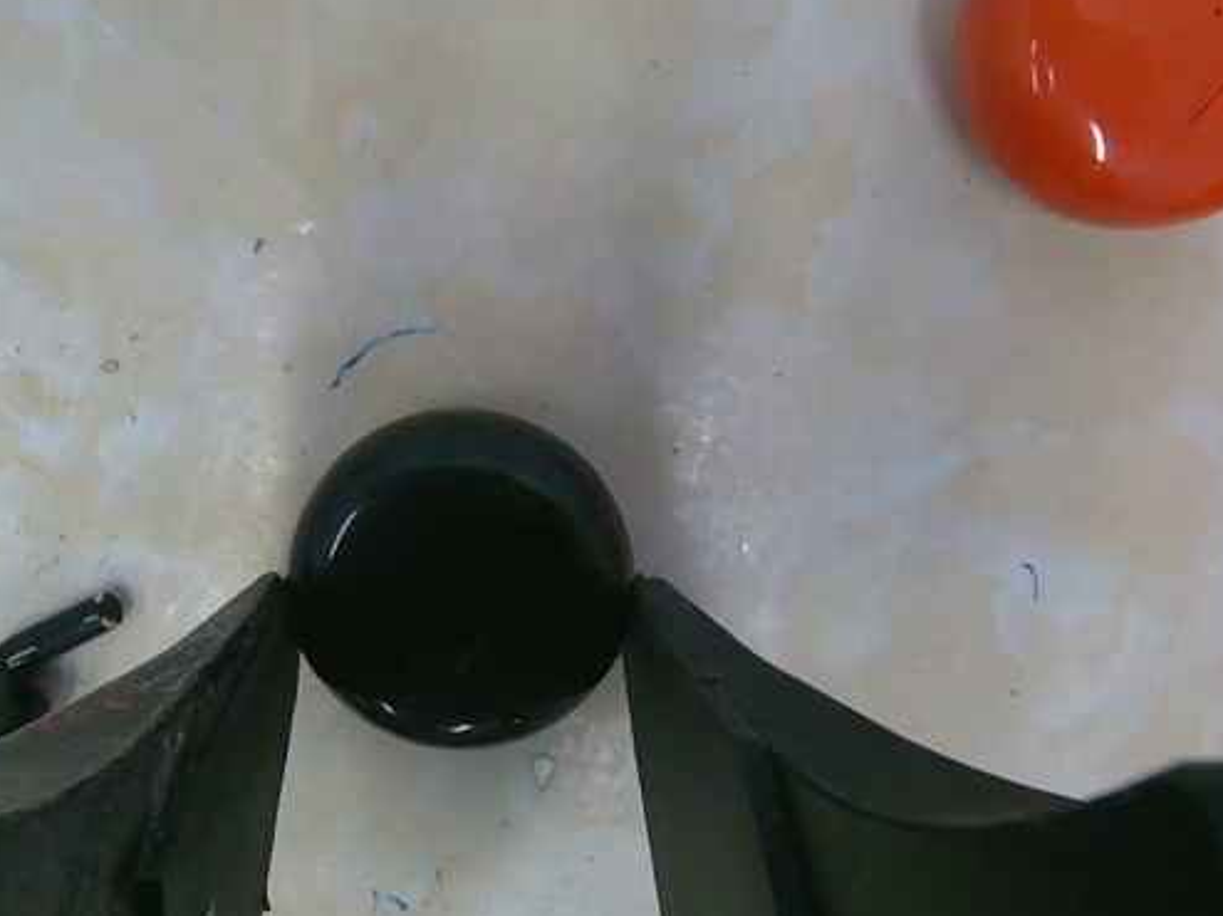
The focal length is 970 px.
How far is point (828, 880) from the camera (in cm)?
7.2
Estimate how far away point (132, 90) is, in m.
0.136
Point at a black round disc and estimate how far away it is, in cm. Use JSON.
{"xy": [459, 548], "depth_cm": 13.5}
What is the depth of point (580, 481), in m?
0.137
